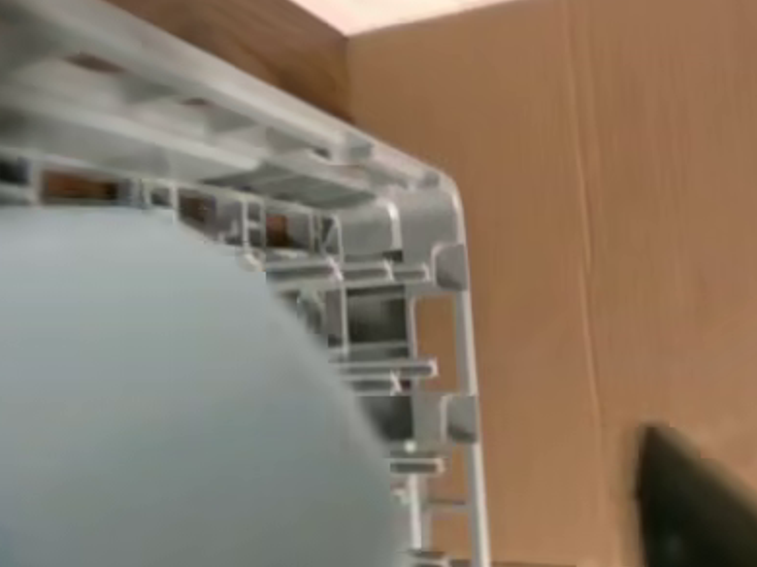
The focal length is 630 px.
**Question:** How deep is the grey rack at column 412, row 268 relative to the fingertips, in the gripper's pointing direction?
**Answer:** Roughly 0.291 metres

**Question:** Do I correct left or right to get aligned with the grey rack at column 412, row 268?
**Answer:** Left

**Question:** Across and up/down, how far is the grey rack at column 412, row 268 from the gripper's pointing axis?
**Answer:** Left 0.024 metres, then down 0.111 metres

